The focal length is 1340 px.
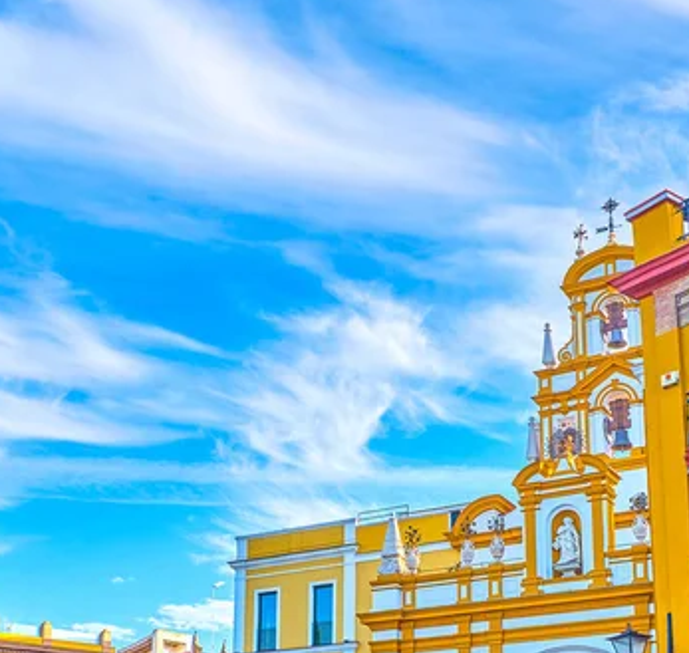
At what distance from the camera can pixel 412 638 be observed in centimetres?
3409

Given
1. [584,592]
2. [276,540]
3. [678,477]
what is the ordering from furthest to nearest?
[276,540] → [584,592] → [678,477]

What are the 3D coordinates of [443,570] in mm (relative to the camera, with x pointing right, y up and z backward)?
(2591, -6381, -34601)

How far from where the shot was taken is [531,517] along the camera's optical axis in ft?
107

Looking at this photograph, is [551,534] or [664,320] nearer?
[664,320]

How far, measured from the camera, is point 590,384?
34.5m

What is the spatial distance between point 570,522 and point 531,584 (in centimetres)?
179

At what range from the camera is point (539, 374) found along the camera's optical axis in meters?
35.8

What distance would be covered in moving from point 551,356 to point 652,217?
41.8 ft

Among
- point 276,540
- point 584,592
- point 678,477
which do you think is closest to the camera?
point 678,477

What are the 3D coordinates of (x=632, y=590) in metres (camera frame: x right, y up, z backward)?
(6.69, -6.13, -30.55)

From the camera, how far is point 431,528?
3837cm

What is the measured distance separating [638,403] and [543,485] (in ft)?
12.4

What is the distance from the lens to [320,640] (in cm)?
3859

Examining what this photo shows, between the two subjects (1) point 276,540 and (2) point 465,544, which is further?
(1) point 276,540

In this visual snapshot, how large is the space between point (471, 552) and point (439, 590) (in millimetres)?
1285

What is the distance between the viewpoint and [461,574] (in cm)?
3377

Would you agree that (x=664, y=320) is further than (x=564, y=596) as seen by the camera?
No

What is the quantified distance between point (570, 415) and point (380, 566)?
672 centimetres

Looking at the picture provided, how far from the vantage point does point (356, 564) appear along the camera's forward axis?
1533 inches

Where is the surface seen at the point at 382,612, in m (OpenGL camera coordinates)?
(0.98, -7.45, -34.51)

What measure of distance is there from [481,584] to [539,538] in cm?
204

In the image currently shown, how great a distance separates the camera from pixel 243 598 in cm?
4071
